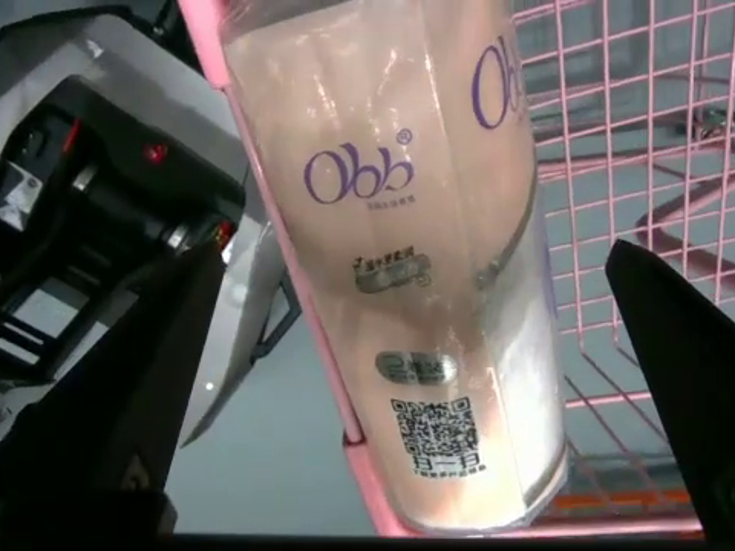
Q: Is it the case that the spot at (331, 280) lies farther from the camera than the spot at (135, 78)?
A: no
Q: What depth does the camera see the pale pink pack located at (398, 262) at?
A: approximately 5.5 inches
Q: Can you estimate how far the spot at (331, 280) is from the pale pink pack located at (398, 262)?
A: approximately 0.9 inches
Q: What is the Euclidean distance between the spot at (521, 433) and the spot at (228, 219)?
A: approximately 23.1 inches
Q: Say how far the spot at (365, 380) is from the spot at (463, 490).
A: approximately 2.2 inches
